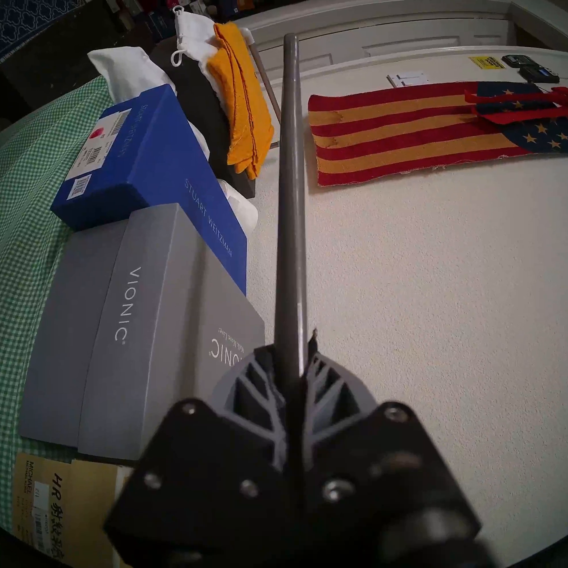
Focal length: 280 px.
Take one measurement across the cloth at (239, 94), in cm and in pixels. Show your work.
Real size: about 26.8 cm
Endpoints: (225, 23), (256, 176)
Size in pixels = sqrt((256 - 225)^2 + (176 - 23)^2) = 156 px
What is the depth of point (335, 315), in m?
0.483
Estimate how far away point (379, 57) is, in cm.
86.3
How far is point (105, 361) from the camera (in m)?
0.159
